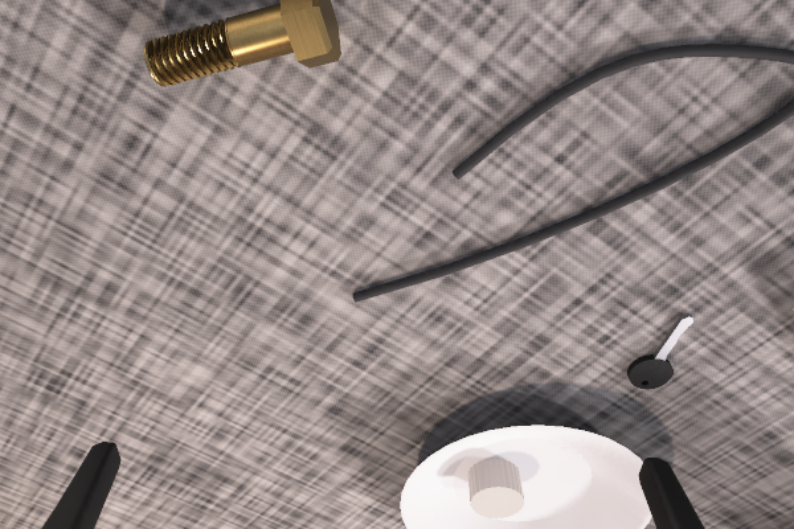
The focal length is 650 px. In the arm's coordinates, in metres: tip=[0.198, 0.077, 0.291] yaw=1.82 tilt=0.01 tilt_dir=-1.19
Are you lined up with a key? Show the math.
Key: at (657, 363)
Going straight down, the gripper lands at: (392, 69)
Error right in the picture ~ 0.153 m
Error up in the picture ~ -0.166 m
Picture right, in the arm's axes = (cos(yaw), sin(yaw)) = (cos(1.82), sin(1.82)) = (-0.247, 0.969)
Picture up, in the arm's axes = (-sin(yaw), cos(yaw)) = (-0.969, -0.247)
Move = error right * picture right + error up * picture up = 0.153 * (-0.247, 0.969) + (-0.166) * (-0.969, -0.247) = (0.123, 0.189) m
Target = tip + move = (0.198, 0.077) + (0.123, 0.189) = (0.321, 0.266) m
Distance to move = sqrt(0.123**2 + 0.189**2) = 0.225 m
Lined up (within 0.02 m)? 0.225 >= 0.02, so no
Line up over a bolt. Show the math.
Bolt: at (253, 36)
Going straight down, the gripper lands at: (392, 69)
Error right in the picture ~ -0.054 m
Error up in the picture ~ 0.021 m
Picture right, in the arm's axes = (cos(yaw), sin(yaw)) = (cos(1.82), sin(1.82)) = (-0.247, 0.969)
Picture up, in the arm's axes = (-sin(yaw), cos(yaw)) = (-0.969, -0.247)
Move = error right * picture right + error up * picture up = -0.054 * (-0.247, 0.969) + 0.021 * (-0.969, -0.247) = (-0.007, -0.058) m
Target = tip + move = (0.198, 0.077) + (-0.007, -0.058) = (0.191, 0.019) m
Distance to move = sqrt((-0.007)**2 + (-0.058)**2) = 0.058 m
Lined up before moving (within 0.02 m)? 0.058 >= 0.02, so no
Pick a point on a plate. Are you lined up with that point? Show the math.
Plate: at (549, 475)
Going straight down, the gripper lands at: (392, 69)
Error right in the picture ~ 0.109 m
Error up in the picture ~ -0.271 m
Picture right, in the arm's axes = (cos(yaw), sin(yaw)) = (cos(1.82), sin(1.82)) = (-0.247, 0.969)
Picture up, in the arm's axes = (-sin(yaw), cos(yaw)) = (-0.969, -0.247)
Move = error right * picture right + error up * picture up = 0.109 * (-0.247, 0.969) + (-0.271) * (-0.969, -0.247) = (0.236, 0.173) m
Target = tip + move = (0.198, 0.077) + (0.236, 0.173) = (0.434, 0.250) m
Distance to move = sqrt(0.236**2 + 0.173**2) = 0.293 m
Lined up (within 0.02 m)? 0.293 >= 0.02, so no
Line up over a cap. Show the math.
Cap: at (495, 488)
Going straight down, the gripper lands at: (392, 69)
Error right in the picture ~ 0.070 m
Error up in the picture ~ -0.258 m
Picture right, in the arm's axes = (cos(yaw), sin(yaw)) = (cos(1.82), sin(1.82)) = (-0.247, 0.969)
Picture up, in the arm's axes = (-sin(yaw), cos(yaw)) = (-0.969, -0.247)
Move = error right * picture right + error up * picture up = 0.070 * (-0.247, 0.969) + (-0.258) * (-0.969, -0.247) = (0.233, 0.132) m
Target = tip + move = (0.198, 0.077) + (0.233, 0.132) = (0.431, 0.209) m
Distance to move = sqrt(0.233**2 + 0.132**2) = 0.268 m
Lined up before moving (within 0.02 m)? 0.268 >= 0.02, so no
